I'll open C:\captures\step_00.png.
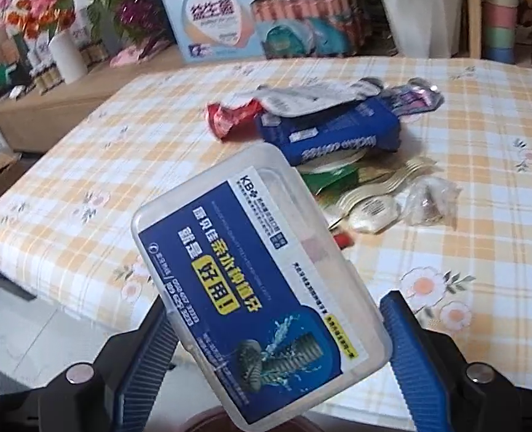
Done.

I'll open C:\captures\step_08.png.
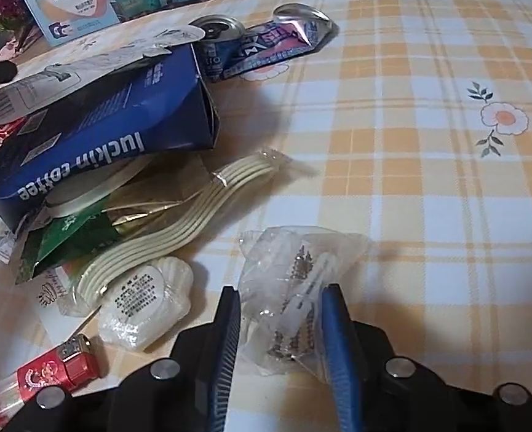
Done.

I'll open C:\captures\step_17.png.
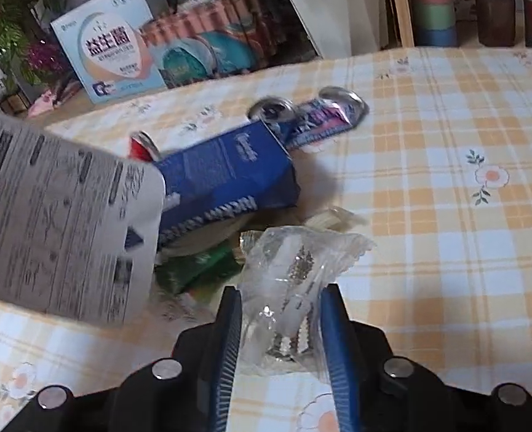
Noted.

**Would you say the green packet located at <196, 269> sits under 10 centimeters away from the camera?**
No.

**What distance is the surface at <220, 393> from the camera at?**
7.9 centimeters.

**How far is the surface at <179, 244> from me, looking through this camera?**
28.0 centimeters.

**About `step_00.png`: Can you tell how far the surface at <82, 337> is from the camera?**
95.0 centimeters.

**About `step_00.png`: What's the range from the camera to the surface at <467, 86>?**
50.1 centimeters.

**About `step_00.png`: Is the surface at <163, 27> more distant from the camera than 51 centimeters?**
Yes.

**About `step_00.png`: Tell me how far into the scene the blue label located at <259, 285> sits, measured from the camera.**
10.4 centimeters.

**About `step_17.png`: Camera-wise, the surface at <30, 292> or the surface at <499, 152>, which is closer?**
The surface at <30, 292>.

